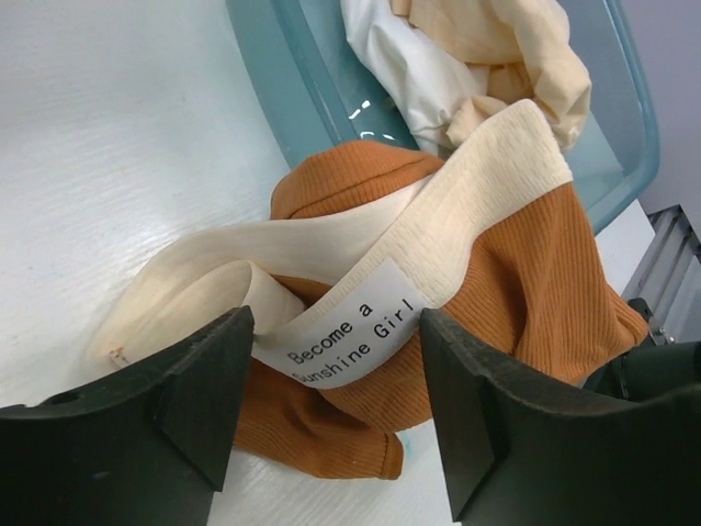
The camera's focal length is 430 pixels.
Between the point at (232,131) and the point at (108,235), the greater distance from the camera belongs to the point at (232,131).
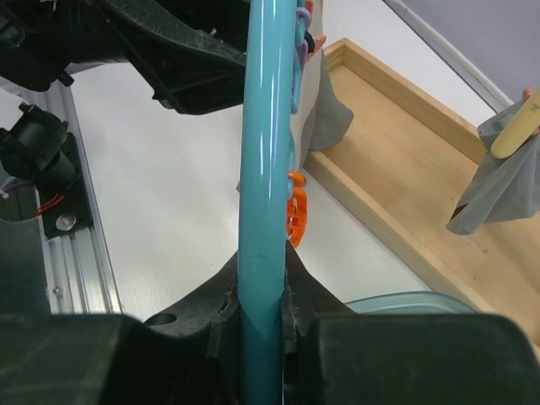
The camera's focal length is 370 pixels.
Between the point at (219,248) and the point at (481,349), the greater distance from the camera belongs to the point at (219,248).
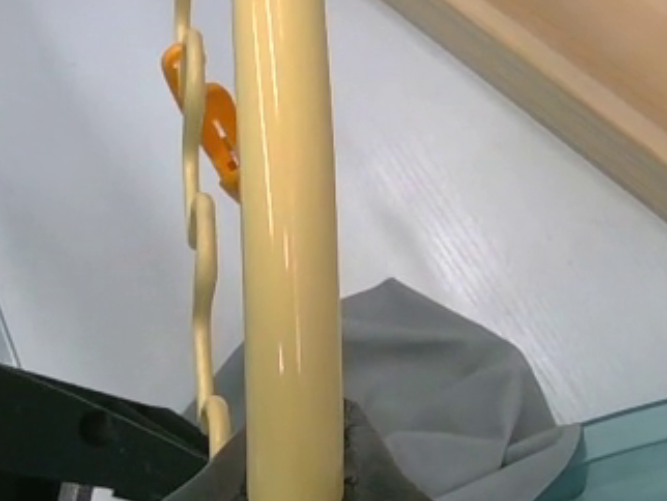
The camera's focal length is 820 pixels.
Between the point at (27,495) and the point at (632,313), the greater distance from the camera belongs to the point at (632,313).
